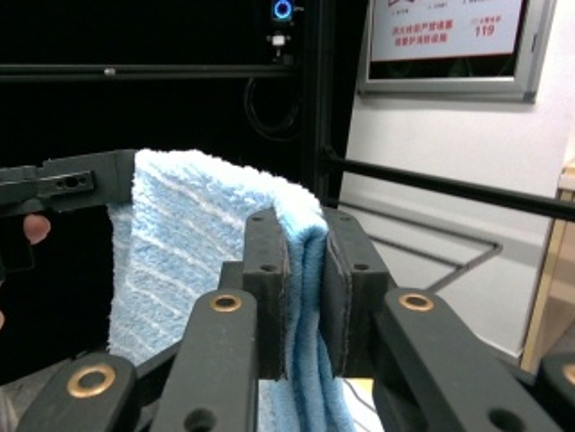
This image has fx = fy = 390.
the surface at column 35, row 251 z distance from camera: 110.8 centimeters
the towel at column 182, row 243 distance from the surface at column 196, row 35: 118.8 centimeters
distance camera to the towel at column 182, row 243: 15.1 centimeters
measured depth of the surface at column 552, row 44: 110.1 centimeters
